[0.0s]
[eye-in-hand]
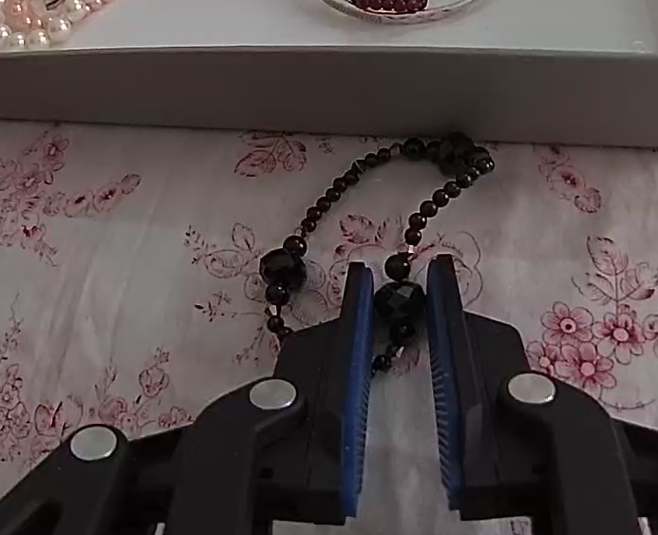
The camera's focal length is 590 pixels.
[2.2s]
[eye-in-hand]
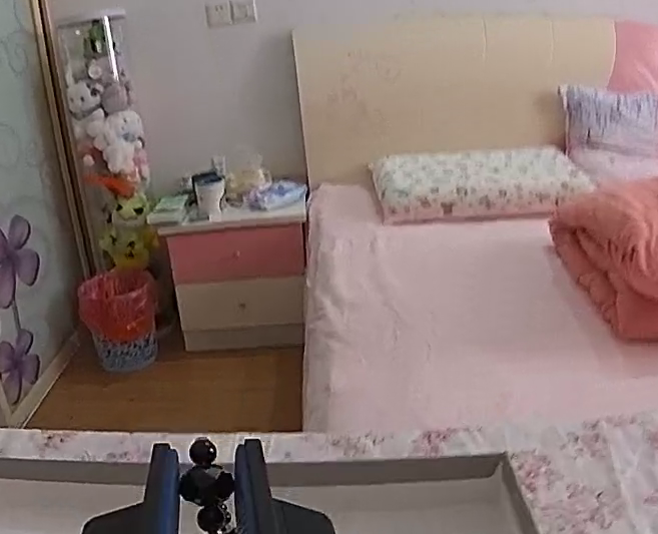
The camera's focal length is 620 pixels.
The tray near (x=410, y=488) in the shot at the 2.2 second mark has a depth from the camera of 30.2 cm.
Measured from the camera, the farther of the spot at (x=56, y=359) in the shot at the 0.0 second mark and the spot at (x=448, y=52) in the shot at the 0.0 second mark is the spot at (x=56, y=359) in the shot at the 0.0 second mark.
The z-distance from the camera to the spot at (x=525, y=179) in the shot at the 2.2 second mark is 175.0 cm.
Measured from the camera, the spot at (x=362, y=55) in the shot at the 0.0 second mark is 12.2 cm away.
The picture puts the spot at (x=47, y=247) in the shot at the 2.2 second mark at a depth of 195.1 cm.
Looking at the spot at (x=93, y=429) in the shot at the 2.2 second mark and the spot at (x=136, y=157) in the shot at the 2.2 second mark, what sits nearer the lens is the spot at (x=93, y=429) in the shot at the 2.2 second mark.
